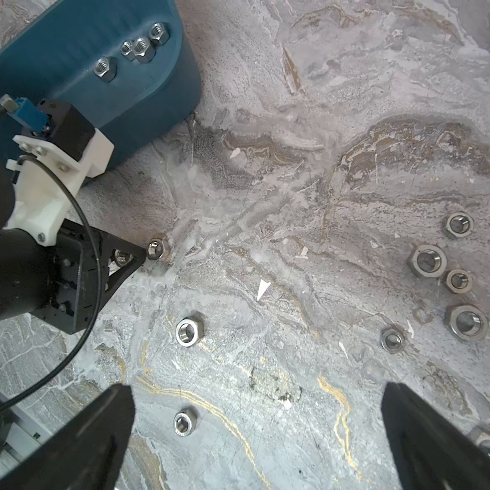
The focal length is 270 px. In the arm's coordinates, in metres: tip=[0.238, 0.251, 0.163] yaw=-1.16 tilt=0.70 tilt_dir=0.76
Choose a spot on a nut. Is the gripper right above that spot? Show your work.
Nut: pixel (429, 261)
Going straight down, the gripper lands at: (310, 337)
Offset right in the image ≈ 0.098 m
Offset up in the image ≈ 0.060 m
Image right, in the arm's axes = (cos(yaw), sin(yaw)) = (cos(-1.16), sin(-1.16)) = (0.399, -0.917)
Image up, in the arm's axes = (-sin(yaw), cos(yaw)) = (0.917, 0.399)
Move = offset right * image right + offset up * image up = 0.098 * (0.399, -0.917) + 0.060 * (0.917, 0.399) = (0.094, -0.066) m
Goal = tip + move = (0.238, 0.251) + (0.094, -0.066) = (0.332, 0.185) m
Length of the move = sqrt(0.094^2 + (-0.066)^2) = 0.115 m
Lined up (within 0.02 m)? 0.115 >= 0.02, so no
